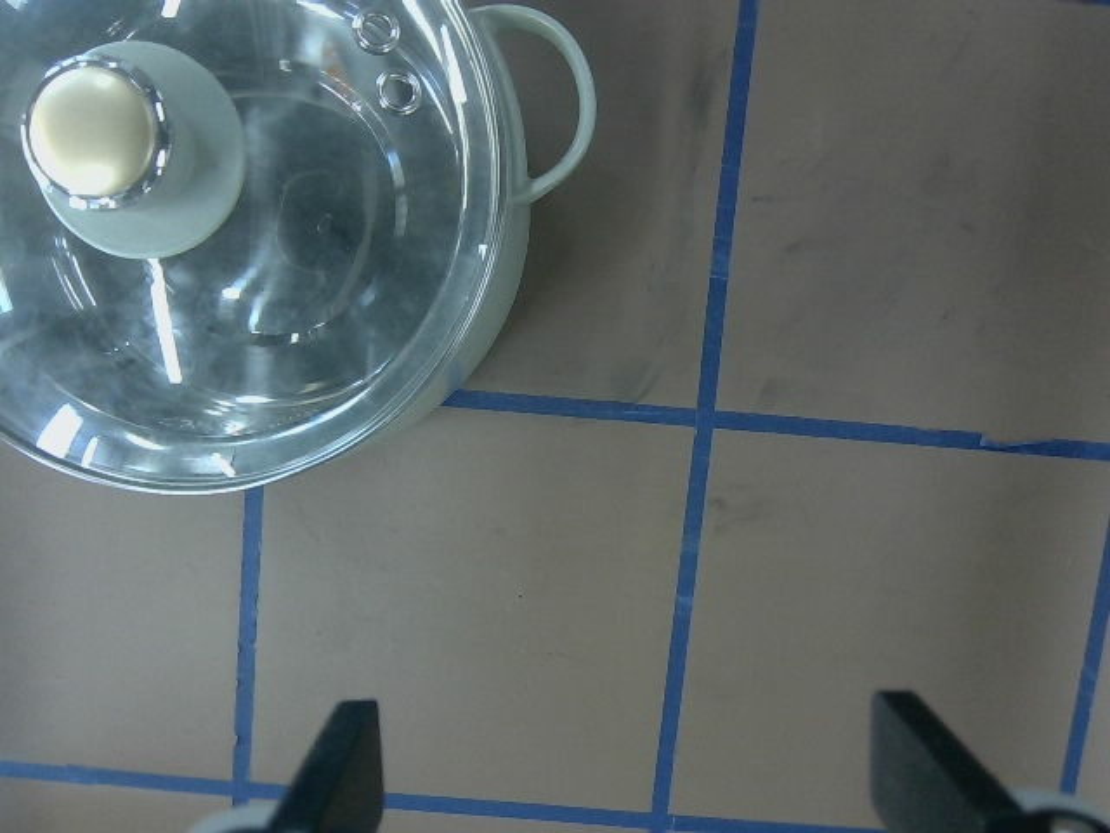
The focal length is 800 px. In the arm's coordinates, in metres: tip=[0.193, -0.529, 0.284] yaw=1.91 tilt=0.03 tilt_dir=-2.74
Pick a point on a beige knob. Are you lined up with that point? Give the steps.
Beige knob: at (91, 122)
Spot straight below the gripper: (583, 488)
Error right in the image ≈ -0.145 m
Error up in the image ≈ 0.141 m
Image right, in the arm's axes = (cos(yaw), sin(yaw)) = (cos(1.91), sin(1.91)) = (-0.333, 0.943)
Image up, in the arm's axes = (-sin(yaw), cos(yaw)) = (-0.943, -0.333)
Move = error right * image right + error up * image up = -0.145 * (-0.333, 0.943) + 0.141 * (-0.943, -0.333) = (-0.085, -0.184) m
Target = tip + move = (0.193, -0.529) + (-0.085, -0.184) = (0.108, -0.713) m
Length of the move = sqrt((-0.085)^2 + (-0.184)^2) = 0.203 m
Lined up (within 0.02 m)? 0.203 >= 0.02, so no
